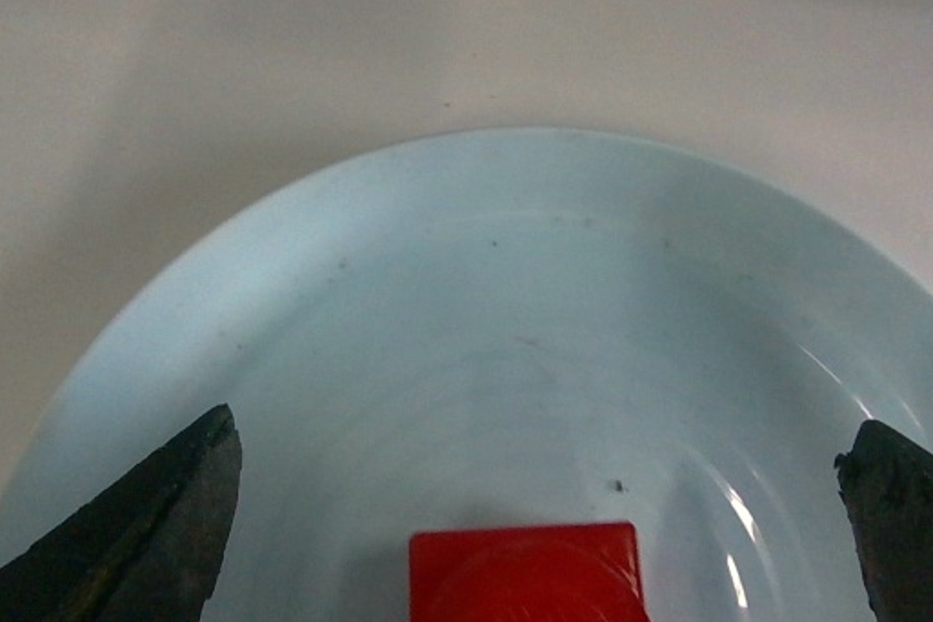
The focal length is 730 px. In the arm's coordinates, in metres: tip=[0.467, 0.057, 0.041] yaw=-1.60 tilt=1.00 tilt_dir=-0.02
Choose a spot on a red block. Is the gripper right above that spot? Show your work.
Red block: pixel (533, 606)
Where the gripper would land: (529, 481)
Error right in the picture ≈ -0.002 m
Error up in the picture ≈ -0.023 m
Picture right, in the arm's axes = (cos(yaw), sin(yaw)) = (cos(-1.60), sin(-1.60)) = (-0.029, -1.000)
Picture up, in the arm's axes = (-sin(yaw), cos(yaw)) = (1.000, -0.029)
Move = error right · picture right + error up · picture up = -0.002 · (-0.029, -1.000) + (-0.023) · (1.000, -0.029) = (-0.023, 0.003) m
Target = tip + move = (0.467, 0.057) + (-0.023, 0.003) = (0.444, 0.060) m
Length of the move = √((-0.023)² + 0.003²) = 0.023 m
Lined up (within 0.02 m)? 0.023 ≥ 0.02, so no
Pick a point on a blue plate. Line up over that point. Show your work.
Blue plate: pixel (517, 291)
Where the gripper would land: (529, 481)
Error right in the picture ≈ -0.003 m
Error up in the picture ≈ 0.037 m
Picture right, in the arm's axes = (cos(yaw), sin(yaw)) = (cos(-1.60), sin(-1.60)) = (-0.029, -1.000)
Picture up, in the arm's axes = (-sin(yaw), cos(yaw)) = (1.000, -0.029)
Move = error right · picture right + error up · picture up = -0.003 · (-0.029, -1.000) + 0.037 · (1.000, -0.029) = (0.037, 0.002) m
Target = tip + move = (0.467, 0.057) + (0.037, 0.002) = (0.504, 0.059) m
Length of the move = √(0.037² + 0.002²) = 0.037 m
Lined up before the move (within 0.02 m)? 0.037 ≥ 0.02, so no
